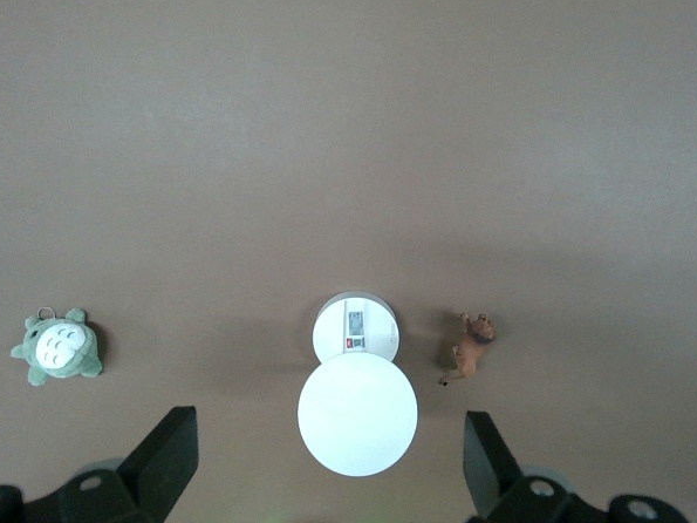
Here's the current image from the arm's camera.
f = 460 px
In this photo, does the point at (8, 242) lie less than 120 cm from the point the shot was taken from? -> Yes
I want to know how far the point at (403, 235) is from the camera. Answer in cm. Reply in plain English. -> The distance between the lens and the point at (403, 235) is 62.4 cm.
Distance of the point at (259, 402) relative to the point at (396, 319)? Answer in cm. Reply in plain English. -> Between the point at (396, 319) and the point at (259, 402), the distance is 23.9 cm.
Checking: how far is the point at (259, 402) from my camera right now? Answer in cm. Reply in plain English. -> From where the picture was taken, the point at (259, 402) is about 67.4 cm away.
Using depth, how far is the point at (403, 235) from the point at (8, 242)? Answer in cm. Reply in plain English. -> Between the point at (403, 235) and the point at (8, 242), the distance is 54.5 cm.
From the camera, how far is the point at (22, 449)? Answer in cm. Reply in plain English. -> The distance from the camera to the point at (22, 449) is 69.3 cm.
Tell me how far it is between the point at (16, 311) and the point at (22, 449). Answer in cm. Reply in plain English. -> A straight line from the point at (16, 311) to the point at (22, 449) would be 21.9 cm long.
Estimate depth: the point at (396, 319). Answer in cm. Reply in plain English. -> The estimated depth of the point at (396, 319) from the camera is 64.2 cm.
